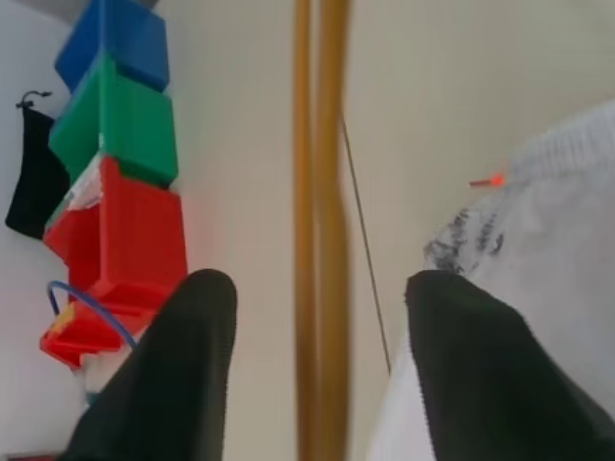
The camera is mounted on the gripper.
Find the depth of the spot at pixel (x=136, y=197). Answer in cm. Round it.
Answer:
Approx. 46 cm.
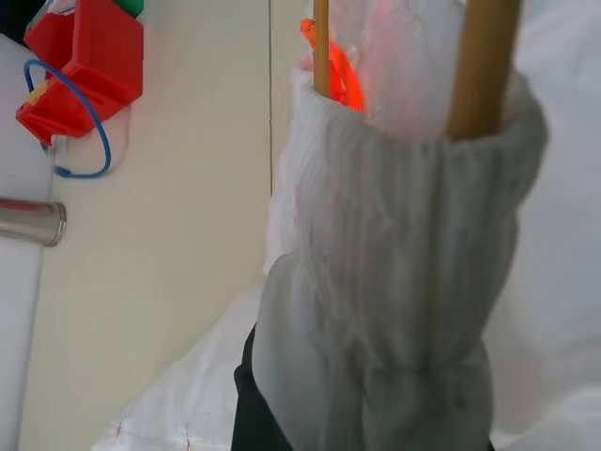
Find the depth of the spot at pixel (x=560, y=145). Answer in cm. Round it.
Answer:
Approx. 17 cm.
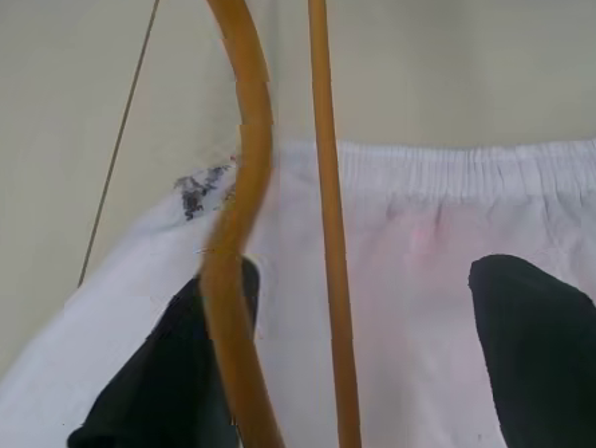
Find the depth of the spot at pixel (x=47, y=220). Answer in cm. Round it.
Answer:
Approx. 29 cm.
